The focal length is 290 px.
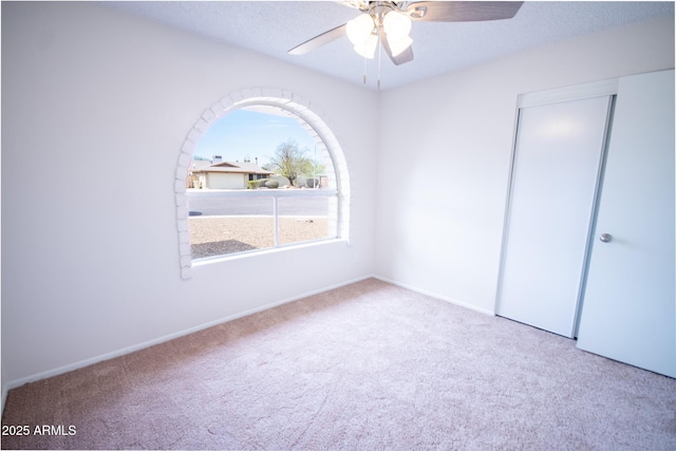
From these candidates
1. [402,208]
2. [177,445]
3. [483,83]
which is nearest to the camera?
[177,445]

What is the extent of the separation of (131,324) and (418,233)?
9.53 feet

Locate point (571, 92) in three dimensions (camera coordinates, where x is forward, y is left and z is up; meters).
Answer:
(2.38, -1.92, 1.09)

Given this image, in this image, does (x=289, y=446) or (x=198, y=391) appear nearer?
(x=289, y=446)

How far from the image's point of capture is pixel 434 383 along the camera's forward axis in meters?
1.95

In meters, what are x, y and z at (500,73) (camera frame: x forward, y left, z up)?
(2.68, -1.49, 1.40)

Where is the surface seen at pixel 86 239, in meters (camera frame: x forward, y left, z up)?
(1.97, 1.71, -0.09)

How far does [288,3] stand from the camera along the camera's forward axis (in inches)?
73.2

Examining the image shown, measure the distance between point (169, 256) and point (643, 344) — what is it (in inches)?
143

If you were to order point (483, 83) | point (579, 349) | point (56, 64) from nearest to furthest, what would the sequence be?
point (56, 64), point (579, 349), point (483, 83)

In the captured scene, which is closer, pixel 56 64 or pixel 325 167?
pixel 56 64

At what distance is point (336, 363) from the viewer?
2.14 metres

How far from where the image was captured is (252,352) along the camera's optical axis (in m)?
2.26

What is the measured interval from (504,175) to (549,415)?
1919 mm

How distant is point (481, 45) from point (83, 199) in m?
3.19

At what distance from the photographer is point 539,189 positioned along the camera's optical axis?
8.50ft

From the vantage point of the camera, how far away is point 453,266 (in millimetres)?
3197

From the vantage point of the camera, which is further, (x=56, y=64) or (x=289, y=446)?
(x=56, y=64)

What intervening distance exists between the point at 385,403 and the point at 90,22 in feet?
9.97

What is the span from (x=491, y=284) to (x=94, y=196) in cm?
342

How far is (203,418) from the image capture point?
164 cm

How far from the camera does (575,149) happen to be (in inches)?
94.2

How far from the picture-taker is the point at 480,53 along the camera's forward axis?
255 centimetres
